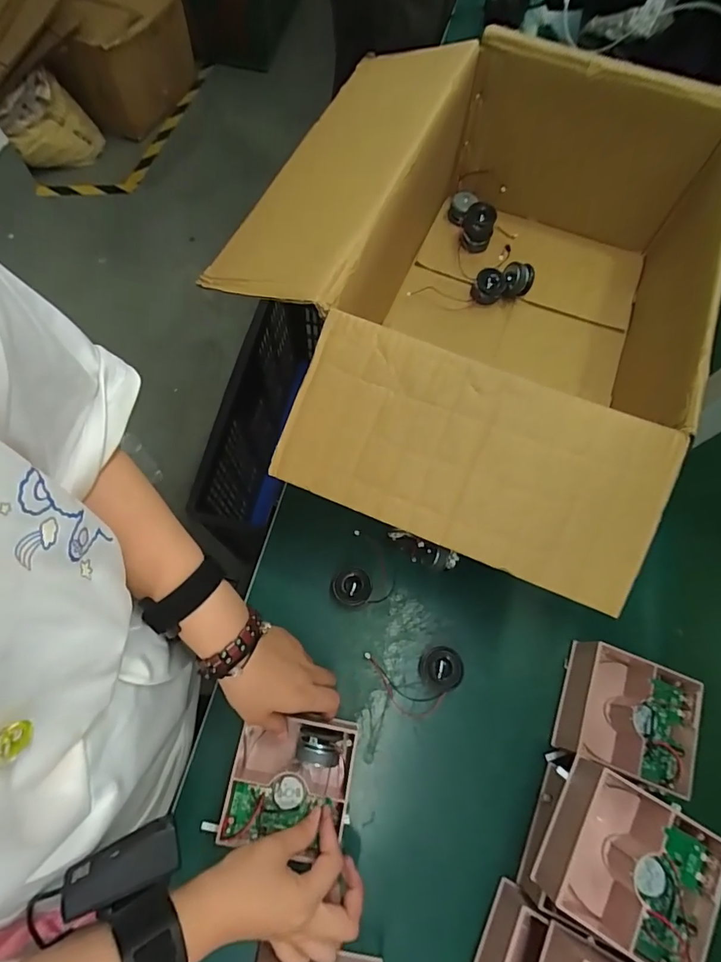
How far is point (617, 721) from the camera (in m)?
0.423
